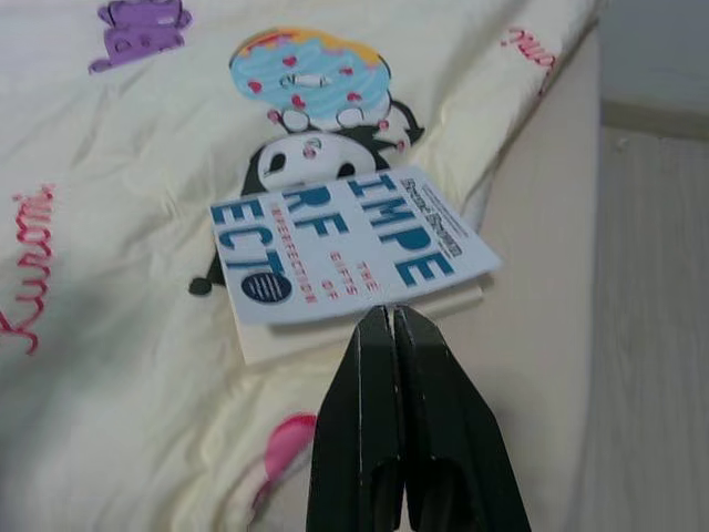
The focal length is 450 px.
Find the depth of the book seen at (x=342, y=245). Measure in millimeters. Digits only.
353

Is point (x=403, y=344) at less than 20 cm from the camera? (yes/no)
Yes.

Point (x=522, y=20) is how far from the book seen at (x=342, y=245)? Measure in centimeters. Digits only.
33.1

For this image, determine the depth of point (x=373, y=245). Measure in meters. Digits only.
0.355

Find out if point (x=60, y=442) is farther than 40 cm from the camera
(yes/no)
No.

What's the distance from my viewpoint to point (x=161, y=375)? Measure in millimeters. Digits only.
305

